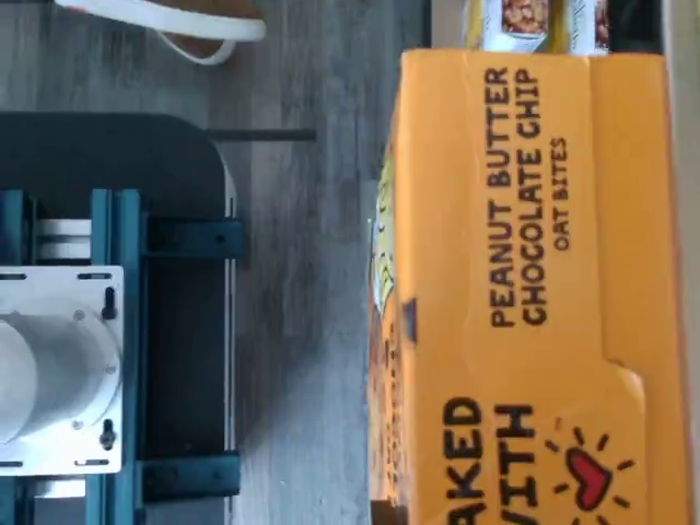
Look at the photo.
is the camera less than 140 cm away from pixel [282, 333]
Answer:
yes
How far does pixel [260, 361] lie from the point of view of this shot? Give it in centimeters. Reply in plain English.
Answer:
The range from the camera to pixel [260, 361] is 100.9 cm.
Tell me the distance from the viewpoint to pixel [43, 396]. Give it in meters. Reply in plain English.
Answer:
Seen from the camera, pixel [43, 396] lies at a depth of 0.506 m.
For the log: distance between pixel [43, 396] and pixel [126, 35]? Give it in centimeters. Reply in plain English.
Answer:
The 3D distance between pixel [43, 396] and pixel [126, 35] comes to 73.2 cm.
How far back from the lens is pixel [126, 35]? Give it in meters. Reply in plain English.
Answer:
In camera coordinates, pixel [126, 35] has a depth of 1.051 m.
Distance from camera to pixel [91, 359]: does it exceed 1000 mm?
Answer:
no
